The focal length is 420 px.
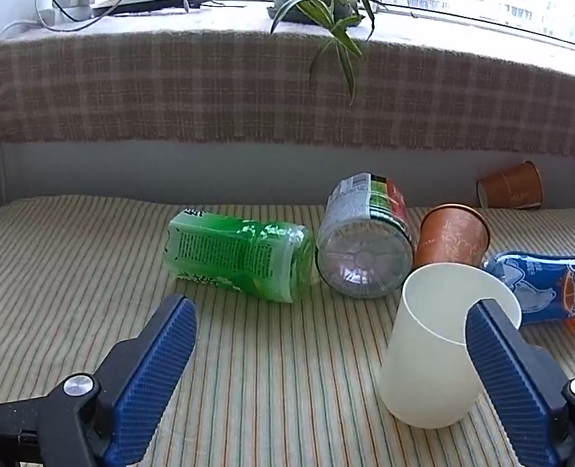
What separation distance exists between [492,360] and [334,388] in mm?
213

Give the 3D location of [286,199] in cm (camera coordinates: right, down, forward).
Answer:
(-0.1, -4.3, 53.1)

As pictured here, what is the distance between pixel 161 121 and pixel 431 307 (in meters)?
0.37

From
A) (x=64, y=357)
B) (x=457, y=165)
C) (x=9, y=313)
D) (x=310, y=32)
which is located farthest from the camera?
(x=457, y=165)

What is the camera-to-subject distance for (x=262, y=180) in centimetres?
51.7

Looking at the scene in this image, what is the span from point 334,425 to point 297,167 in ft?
1.08

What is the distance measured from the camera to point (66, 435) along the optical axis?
0.200 feet

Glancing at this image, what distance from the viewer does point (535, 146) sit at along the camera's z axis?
51.2cm

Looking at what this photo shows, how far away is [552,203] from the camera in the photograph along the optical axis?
56.4cm

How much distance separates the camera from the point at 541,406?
0.207 feet

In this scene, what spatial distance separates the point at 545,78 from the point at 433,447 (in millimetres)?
485

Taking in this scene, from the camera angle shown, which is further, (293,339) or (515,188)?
(515,188)

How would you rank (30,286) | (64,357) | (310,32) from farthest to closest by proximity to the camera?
(310,32) > (30,286) > (64,357)

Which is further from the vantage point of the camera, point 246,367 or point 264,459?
point 246,367

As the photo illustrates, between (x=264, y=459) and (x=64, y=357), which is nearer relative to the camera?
(x=264, y=459)

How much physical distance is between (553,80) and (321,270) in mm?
424

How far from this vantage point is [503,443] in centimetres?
23.3

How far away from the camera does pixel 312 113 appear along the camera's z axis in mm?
472

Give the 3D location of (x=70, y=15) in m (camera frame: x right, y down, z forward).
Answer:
(-0.358, -0.335, 0.536)

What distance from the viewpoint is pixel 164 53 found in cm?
42.1

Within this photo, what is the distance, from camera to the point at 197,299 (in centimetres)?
34.7

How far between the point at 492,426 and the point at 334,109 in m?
0.37

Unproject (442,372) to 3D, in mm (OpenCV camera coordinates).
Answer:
(84, 79, 213)
